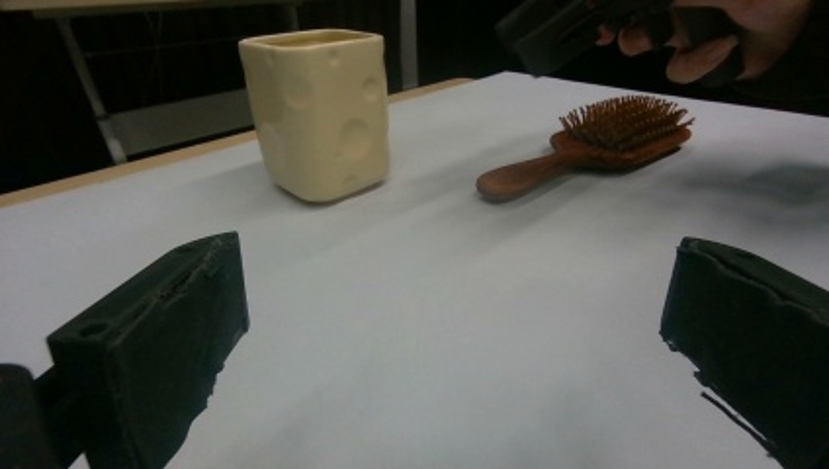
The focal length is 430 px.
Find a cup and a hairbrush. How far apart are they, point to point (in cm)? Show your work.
Cup: pixel (319, 112), depth ≈ 28.0 cm
Hairbrush: pixel (587, 147), depth ≈ 36.8 cm
Offset across the image ≈ 21.3 cm
Depth offset = 36.8 - 28.0 = 8.8 cm
Distance = sqrt(offset across the image^2 + depth offset^2) = sqrt(21.3^2 + 8.8^2) = 23.0 cm
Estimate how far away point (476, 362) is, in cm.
19.0
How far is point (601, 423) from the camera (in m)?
0.162
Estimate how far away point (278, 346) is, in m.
0.200
